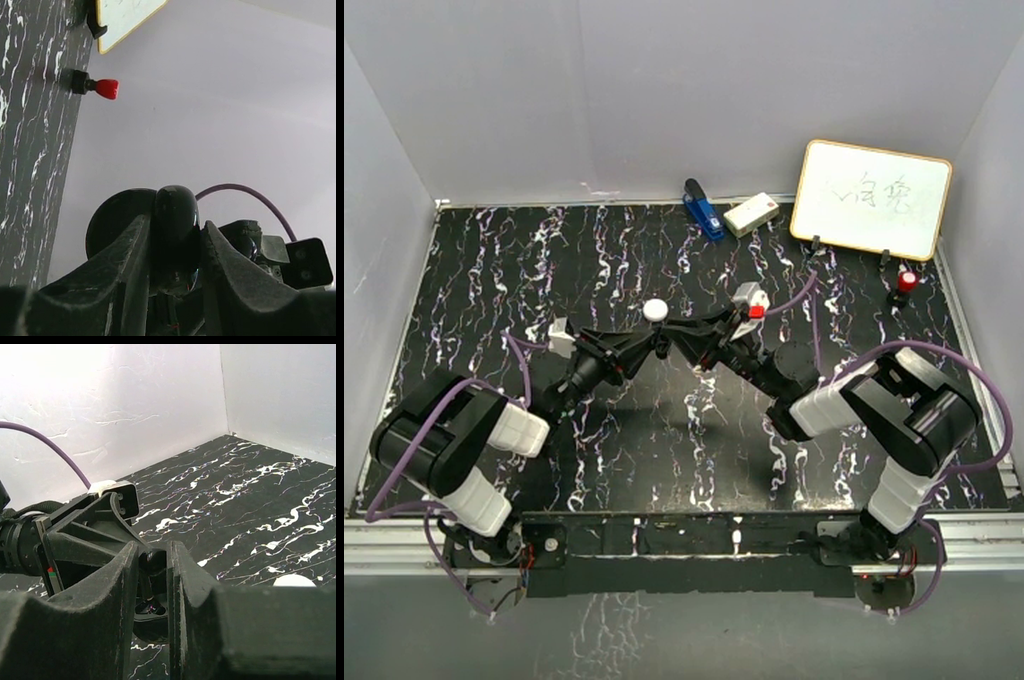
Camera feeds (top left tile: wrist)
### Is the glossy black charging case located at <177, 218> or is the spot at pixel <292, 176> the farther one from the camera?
the spot at pixel <292, 176>

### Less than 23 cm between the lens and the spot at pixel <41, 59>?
nope

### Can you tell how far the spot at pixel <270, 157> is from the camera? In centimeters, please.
~80 cm

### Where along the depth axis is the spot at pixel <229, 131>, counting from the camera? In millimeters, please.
~798 mm

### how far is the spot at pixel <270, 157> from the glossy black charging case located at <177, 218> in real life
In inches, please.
~28 in

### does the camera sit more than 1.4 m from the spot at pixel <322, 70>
nope

